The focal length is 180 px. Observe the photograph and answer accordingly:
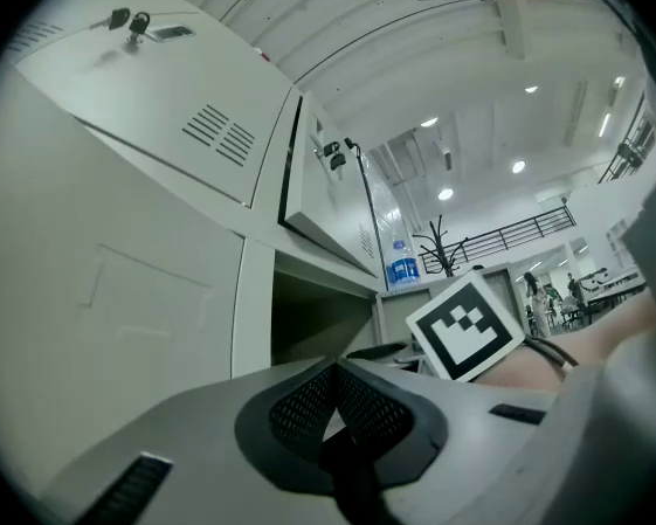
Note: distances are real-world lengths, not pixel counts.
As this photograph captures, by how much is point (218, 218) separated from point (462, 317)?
194mm

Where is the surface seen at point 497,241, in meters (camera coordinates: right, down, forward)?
(5.363, -0.717, 4.238)

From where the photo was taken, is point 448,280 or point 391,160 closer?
point 448,280

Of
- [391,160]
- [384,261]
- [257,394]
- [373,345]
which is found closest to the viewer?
[257,394]

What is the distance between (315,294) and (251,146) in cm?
33.6

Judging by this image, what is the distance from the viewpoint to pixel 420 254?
219.47 inches

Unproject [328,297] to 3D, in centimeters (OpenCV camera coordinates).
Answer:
(0.0, 9.2, 45.5)

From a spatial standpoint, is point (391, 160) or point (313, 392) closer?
point (313, 392)

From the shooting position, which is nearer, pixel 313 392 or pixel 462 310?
pixel 313 392

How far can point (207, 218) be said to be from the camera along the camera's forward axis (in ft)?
0.350

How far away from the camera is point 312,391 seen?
0.073 metres

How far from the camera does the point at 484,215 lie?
4.482 meters

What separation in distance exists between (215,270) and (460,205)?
6.828 meters

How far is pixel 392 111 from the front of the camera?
1020 mm

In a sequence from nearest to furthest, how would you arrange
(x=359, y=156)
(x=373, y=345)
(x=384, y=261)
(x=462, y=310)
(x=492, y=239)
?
(x=462, y=310)
(x=373, y=345)
(x=384, y=261)
(x=359, y=156)
(x=492, y=239)

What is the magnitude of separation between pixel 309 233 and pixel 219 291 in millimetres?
116

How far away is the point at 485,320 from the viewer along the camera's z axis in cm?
9.4

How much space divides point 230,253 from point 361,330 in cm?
33.5

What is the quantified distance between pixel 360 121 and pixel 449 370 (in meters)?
1.599

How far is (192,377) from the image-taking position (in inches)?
2.74

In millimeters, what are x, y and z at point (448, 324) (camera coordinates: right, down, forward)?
(87, 45, 108)

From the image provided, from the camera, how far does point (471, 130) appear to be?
2.861 metres

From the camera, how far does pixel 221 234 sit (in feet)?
0.379
